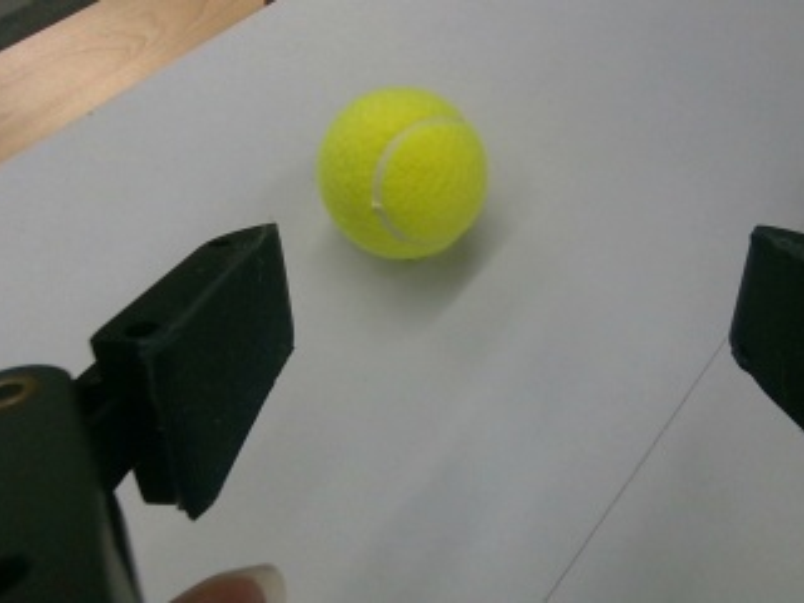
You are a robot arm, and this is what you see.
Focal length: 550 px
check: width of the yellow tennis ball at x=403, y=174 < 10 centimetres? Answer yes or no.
yes
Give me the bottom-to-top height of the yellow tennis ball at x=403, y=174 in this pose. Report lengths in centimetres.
6.4 centimetres
